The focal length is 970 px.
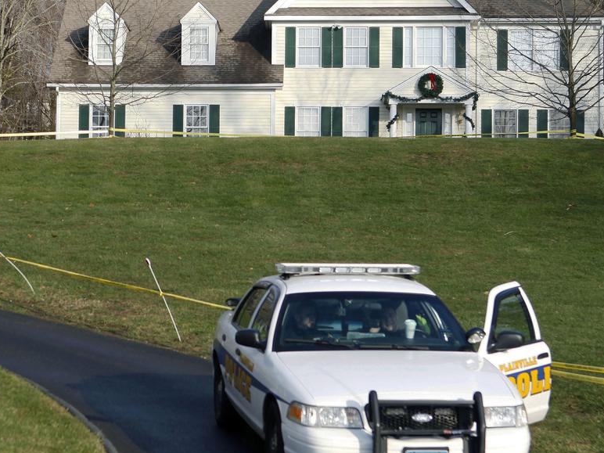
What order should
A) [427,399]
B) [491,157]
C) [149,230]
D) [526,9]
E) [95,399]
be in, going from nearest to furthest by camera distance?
1. [427,399]
2. [95,399]
3. [149,230]
4. [491,157]
5. [526,9]

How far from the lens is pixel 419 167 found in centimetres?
2960

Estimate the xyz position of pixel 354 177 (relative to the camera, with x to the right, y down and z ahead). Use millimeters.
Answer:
(1535, -1431, 28533)

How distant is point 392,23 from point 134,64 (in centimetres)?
1087

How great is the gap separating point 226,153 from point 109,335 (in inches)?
669

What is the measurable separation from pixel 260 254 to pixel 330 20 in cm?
2108

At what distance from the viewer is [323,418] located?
21.9 ft

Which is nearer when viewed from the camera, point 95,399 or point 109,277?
point 95,399

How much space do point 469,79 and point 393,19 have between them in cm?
400

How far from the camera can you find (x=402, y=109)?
40.0 m

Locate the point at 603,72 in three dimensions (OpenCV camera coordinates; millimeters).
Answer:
(12421, -6346, 39707)

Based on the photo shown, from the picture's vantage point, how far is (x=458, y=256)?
68.9 feet

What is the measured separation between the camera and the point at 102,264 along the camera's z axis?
783 inches

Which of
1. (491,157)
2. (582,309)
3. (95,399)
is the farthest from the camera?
(491,157)

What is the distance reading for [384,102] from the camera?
39687mm

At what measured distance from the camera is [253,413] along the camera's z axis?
310 inches

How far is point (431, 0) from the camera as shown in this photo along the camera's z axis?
40.1 m

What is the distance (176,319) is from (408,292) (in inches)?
323

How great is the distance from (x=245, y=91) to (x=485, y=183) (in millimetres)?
15027

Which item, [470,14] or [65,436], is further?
[470,14]

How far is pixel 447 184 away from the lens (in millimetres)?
27802

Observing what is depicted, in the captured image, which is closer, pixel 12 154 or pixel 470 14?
pixel 12 154

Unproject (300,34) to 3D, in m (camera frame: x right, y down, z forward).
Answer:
(-0.05, -7.97, 40.08)
